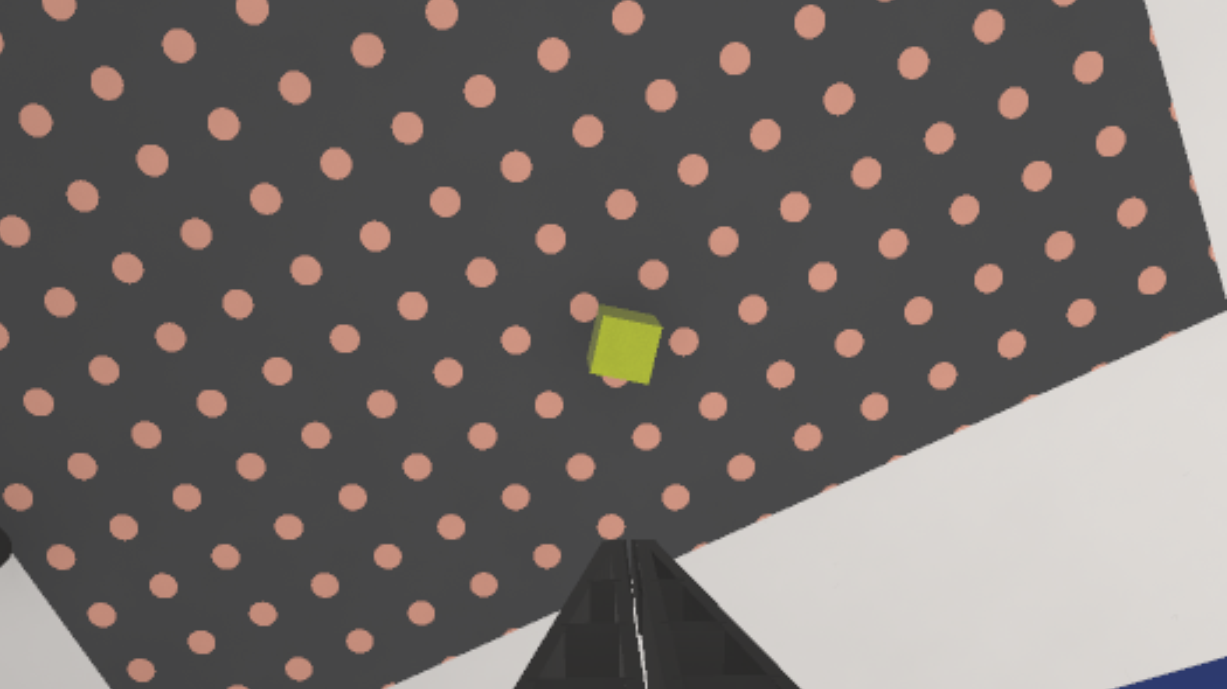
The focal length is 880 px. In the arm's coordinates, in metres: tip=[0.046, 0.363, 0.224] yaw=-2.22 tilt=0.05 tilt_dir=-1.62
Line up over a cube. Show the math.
Cube: pixel (622, 344)
Spot straight below the gripper: (577, 327)
Error right in the picture ≈ 0.017 m
Error up in the picture ≈ -0.002 m
Picture right, in the arm's axes = (cos(yaw), sin(yaw)) = (cos(-2.22), sin(-2.22)) = (-0.605, -0.797)
Picture up, in the arm's axes = (-sin(yaw), cos(yaw)) = (0.797, -0.605)
Move = error right × picture right + error up × picture up = 0.017 × (-0.605, -0.797) + (-0.002) × (0.797, -0.605) = (-0.012, -0.012) m
New position = tip + move = (0.046, 0.363) + (-0.012, -0.012) = (0.034, 0.351) m
Length of the move = √((-0.012)² + (-0.012)²) = 0.017 m
Lined up before the move (within 0.02 m)? 0.017 < 0.02, so yes
